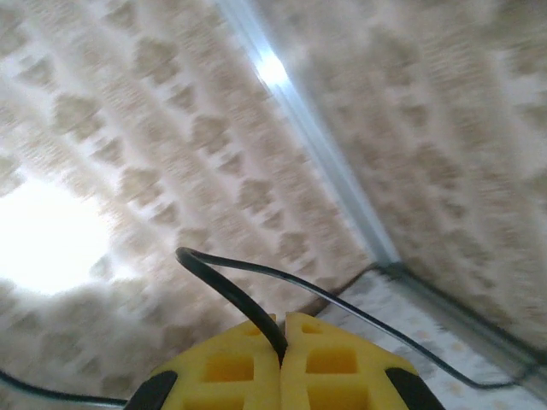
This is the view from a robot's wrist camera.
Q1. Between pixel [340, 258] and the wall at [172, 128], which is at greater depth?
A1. pixel [340, 258]

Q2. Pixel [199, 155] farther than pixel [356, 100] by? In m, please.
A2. about 0.132m

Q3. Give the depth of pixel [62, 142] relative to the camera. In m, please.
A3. about 0.486m

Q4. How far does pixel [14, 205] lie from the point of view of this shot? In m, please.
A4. about 0.486m

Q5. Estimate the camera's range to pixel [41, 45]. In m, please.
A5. about 0.448m

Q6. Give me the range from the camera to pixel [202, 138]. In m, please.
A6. about 0.552m

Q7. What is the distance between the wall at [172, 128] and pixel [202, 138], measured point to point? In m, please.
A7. about 0.050m

